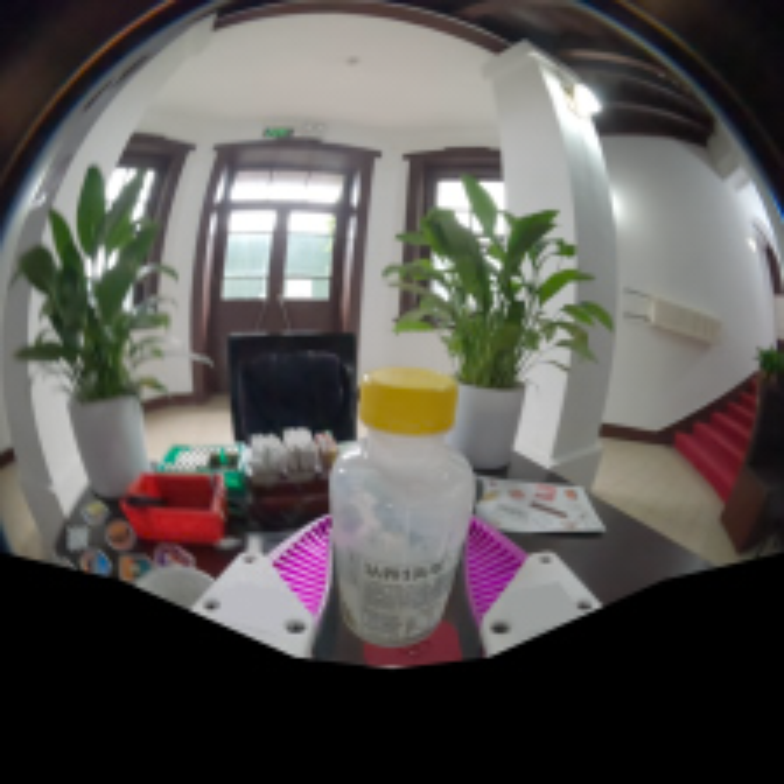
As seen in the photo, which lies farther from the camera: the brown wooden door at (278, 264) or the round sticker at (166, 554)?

brown wooden door

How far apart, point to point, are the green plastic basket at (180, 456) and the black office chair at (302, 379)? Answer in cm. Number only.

49.7

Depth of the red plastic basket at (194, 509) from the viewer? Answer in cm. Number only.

34.6

